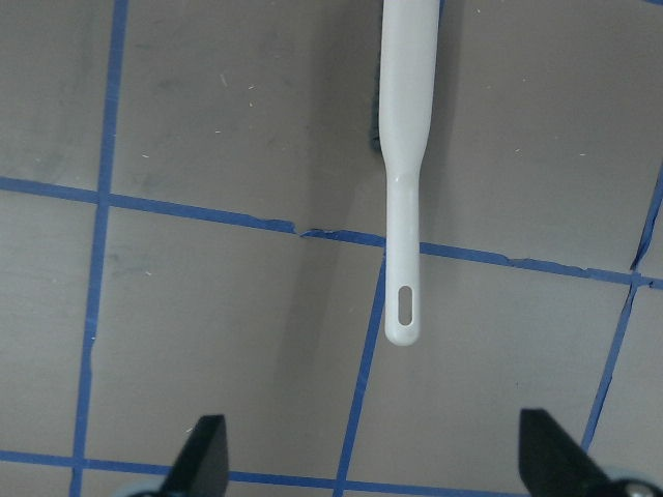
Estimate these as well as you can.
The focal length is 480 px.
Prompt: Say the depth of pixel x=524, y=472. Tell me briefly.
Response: The z-distance from the camera to pixel x=524, y=472 is 14.2 centimeters.

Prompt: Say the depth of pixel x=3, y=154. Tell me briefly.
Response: The z-distance from the camera to pixel x=3, y=154 is 36.4 centimeters.

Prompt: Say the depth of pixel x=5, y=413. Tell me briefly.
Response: The z-distance from the camera to pixel x=5, y=413 is 40.9 centimeters.

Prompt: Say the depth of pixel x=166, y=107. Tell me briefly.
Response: The z-distance from the camera to pixel x=166, y=107 is 36.7 centimeters.

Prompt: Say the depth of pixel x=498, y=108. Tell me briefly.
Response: The z-distance from the camera to pixel x=498, y=108 is 38.9 centimeters.

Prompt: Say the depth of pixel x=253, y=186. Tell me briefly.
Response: The z-distance from the camera to pixel x=253, y=186 is 38.6 centimeters.

